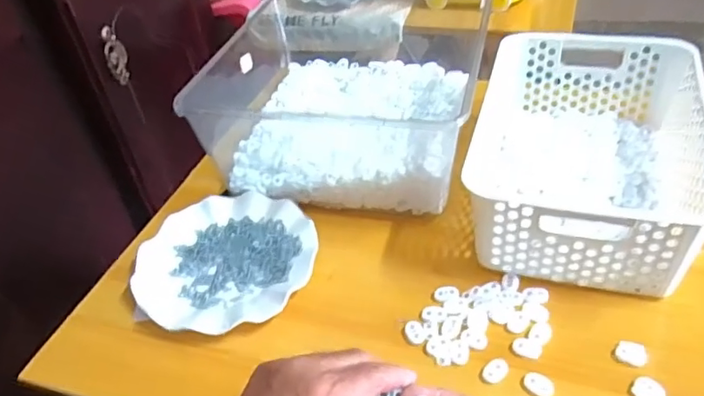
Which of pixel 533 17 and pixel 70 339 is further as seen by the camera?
pixel 533 17

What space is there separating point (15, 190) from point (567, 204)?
0.687 metres

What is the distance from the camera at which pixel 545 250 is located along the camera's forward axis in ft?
1.622

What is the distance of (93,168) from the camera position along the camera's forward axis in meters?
0.850

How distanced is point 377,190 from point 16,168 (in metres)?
0.492

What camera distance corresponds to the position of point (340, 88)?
775 millimetres

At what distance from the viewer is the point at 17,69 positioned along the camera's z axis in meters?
0.721

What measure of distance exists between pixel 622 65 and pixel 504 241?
0.302 metres

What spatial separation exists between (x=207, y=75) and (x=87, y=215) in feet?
1.193

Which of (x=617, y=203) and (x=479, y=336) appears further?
(x=617, y=203)

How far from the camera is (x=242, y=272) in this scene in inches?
22.59

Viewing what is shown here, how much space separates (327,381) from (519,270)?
0.265 m

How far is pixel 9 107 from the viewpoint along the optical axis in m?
0.718

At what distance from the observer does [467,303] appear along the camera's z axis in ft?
1.697

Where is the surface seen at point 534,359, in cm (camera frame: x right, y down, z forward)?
(15.3, 13.4, 46.8)

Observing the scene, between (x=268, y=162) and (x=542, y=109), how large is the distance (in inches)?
13.82

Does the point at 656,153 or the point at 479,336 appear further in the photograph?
the point at 656,153

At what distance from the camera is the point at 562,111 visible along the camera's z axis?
0.705m

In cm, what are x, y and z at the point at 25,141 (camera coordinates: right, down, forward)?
(-43.3, -7.5, 74.5)

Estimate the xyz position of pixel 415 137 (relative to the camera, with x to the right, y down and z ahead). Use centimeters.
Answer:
(7.3, -7.0, 64.7)

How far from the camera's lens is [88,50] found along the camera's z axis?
81.8cm

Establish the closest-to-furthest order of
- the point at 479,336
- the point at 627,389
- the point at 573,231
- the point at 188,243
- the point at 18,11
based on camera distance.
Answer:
the point at 627,389, the point at 479,336, the point at 573,231, the point at 188,243, the point at 18,11

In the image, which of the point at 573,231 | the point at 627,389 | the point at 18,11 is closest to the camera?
the point at 627,389
